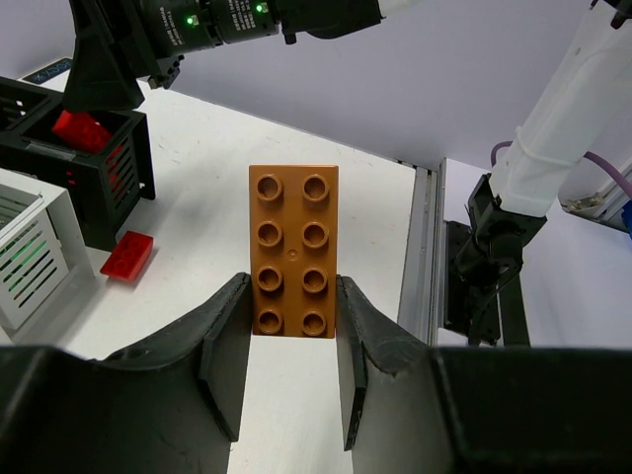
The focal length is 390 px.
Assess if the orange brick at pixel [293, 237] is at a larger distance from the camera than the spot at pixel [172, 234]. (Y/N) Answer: N
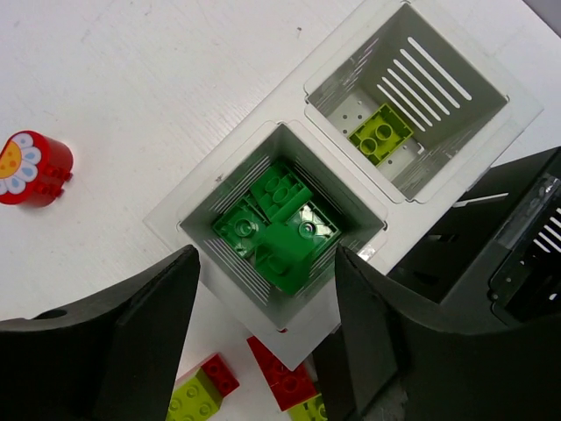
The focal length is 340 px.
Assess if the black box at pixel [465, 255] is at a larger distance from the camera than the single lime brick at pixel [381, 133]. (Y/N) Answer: N
